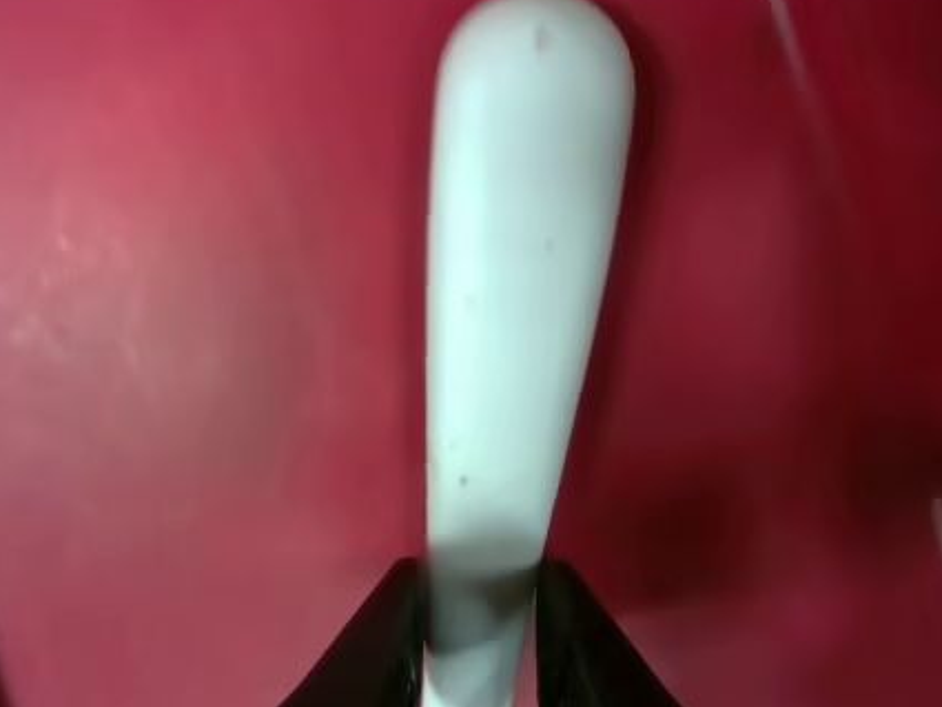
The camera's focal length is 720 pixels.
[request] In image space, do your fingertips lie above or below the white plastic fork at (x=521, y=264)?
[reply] below
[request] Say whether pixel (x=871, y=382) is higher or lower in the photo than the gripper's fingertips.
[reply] higher
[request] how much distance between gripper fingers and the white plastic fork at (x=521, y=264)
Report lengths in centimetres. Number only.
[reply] 4.5
